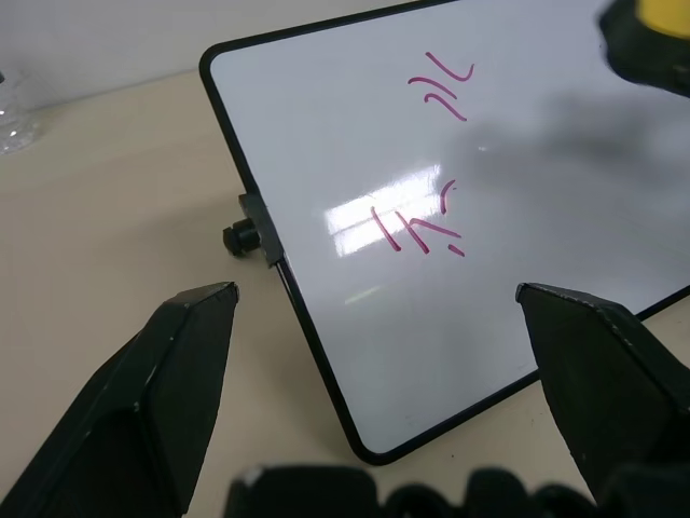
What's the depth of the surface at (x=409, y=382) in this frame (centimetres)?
approximately 18.5 centimetres

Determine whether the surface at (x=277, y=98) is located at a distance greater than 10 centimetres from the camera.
yep

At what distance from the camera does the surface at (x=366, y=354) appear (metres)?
approximately 0.183 metres

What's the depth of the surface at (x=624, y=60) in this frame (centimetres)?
approximately 14.9 centimetres

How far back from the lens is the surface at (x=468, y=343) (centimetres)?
approximately 19.4 centimetres

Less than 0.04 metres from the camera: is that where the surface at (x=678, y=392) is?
nope

